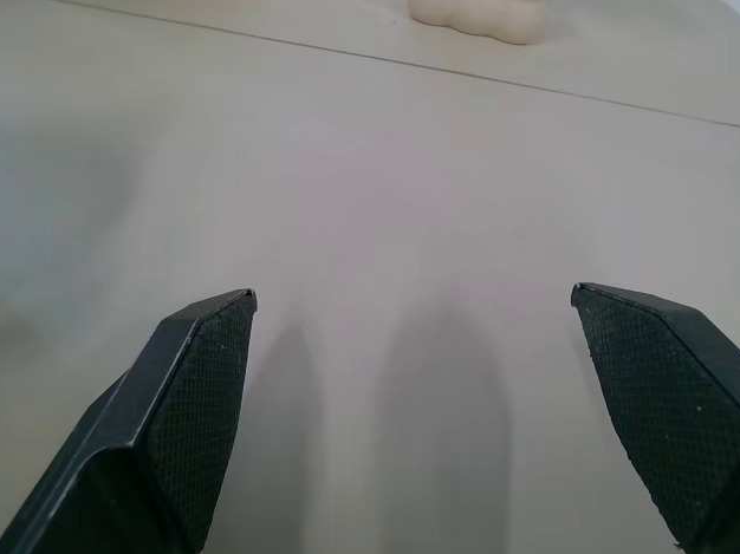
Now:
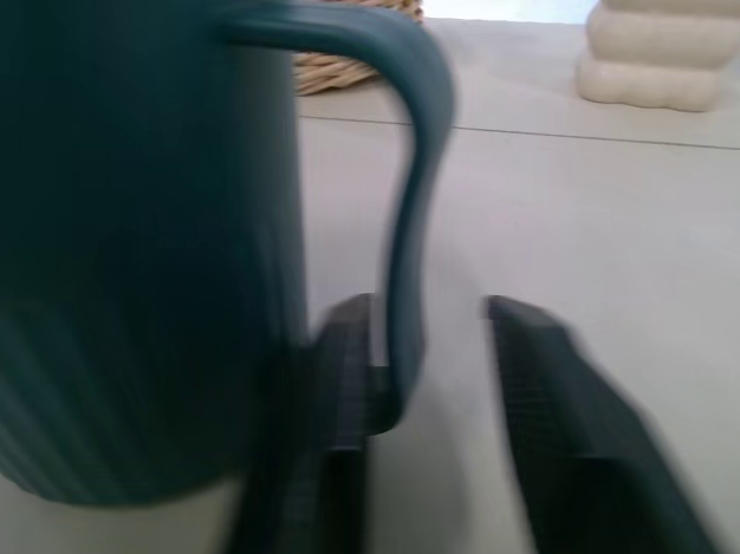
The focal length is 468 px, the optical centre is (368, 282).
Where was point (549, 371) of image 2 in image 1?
on the gripper
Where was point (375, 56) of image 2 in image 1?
out of view
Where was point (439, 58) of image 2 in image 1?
out of view
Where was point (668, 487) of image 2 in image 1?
on the gripper
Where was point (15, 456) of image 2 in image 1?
out of view
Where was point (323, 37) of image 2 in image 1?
out of view
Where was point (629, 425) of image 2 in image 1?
on the gripper
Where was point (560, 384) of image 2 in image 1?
on the gripper
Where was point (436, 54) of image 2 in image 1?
out of view
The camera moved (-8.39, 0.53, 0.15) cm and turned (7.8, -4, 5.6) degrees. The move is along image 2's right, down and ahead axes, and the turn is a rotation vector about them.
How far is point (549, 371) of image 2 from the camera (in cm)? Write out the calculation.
Match in image 1: it moves with the camera, so can't triangulate
Depth by eye ≈ 6.9 cm
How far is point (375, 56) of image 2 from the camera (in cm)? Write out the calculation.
Match in image 1: out of view, so can't triangulate
Depth by eye ≈ 5.7 cm
